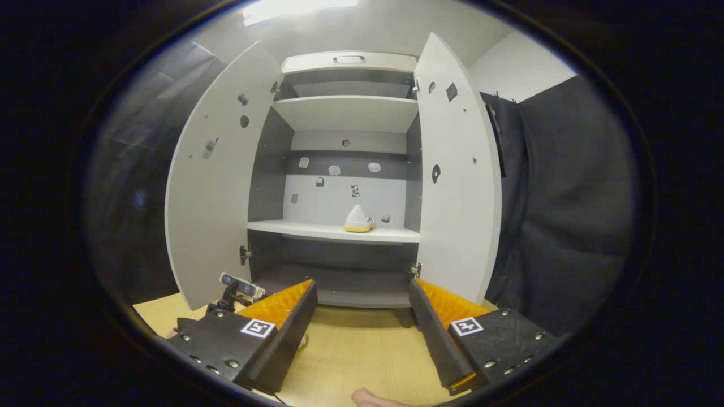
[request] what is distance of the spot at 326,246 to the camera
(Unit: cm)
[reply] Roughly 69.6 centimetres
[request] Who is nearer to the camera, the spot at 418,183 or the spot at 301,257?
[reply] The spot at 418,183
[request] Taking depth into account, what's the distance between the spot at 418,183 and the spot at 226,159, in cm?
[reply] Roughly 52.5 centimetres
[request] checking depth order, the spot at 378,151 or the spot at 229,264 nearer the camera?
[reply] The spot at 229,264
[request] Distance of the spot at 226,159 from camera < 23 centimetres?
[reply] No
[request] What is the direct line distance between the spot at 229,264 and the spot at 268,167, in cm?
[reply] Roughly 40.2 centimetres
